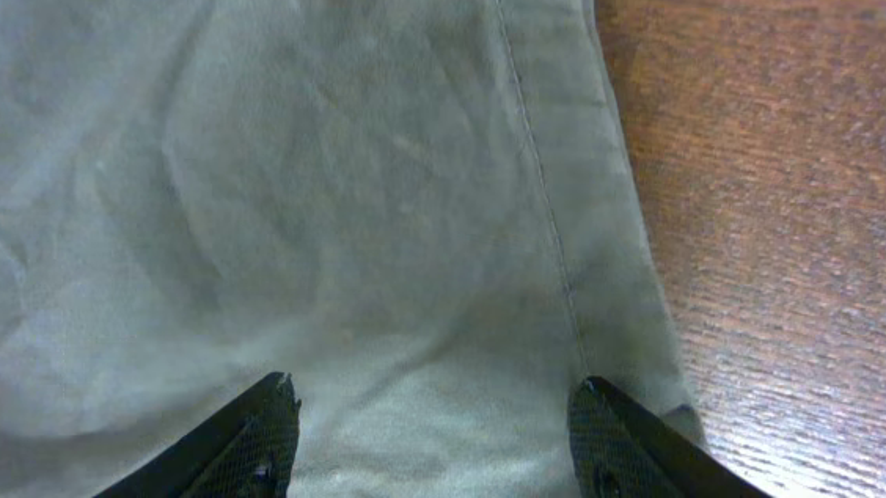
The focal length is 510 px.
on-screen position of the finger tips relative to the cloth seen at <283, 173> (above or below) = Below.
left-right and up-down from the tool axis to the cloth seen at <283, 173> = 2 inches left; 1 inch up.
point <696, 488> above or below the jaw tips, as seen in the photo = Below.
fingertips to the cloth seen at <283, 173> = 3 inches.
